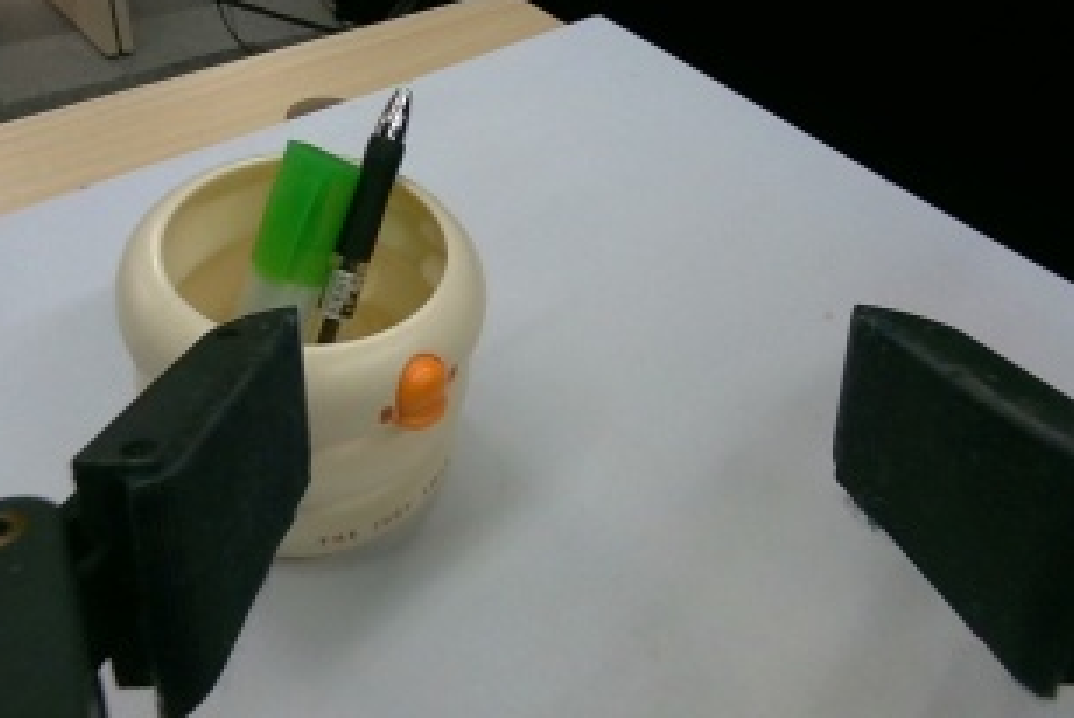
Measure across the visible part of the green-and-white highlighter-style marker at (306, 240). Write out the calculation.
Actual size ≈ 2.3 cm
Opposite edges: (261, 226), (335, 250)
Size in pixels = √((335 - 261)² + (250 - 226)²) = 78 px
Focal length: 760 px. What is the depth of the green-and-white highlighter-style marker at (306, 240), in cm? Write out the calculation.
Distance from the camera = focal length · actual size / size in pixels = 760 · 2.3 / 78 = 22.4 cm
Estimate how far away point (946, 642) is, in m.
0.269
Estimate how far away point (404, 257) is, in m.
0.245
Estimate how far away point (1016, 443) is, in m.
0.071
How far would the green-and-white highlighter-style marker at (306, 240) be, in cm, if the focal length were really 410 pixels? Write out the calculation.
Distance from the camera = focal length · actual size / size in pixels = 410 · 2.3 / 78 = 12.1 cm
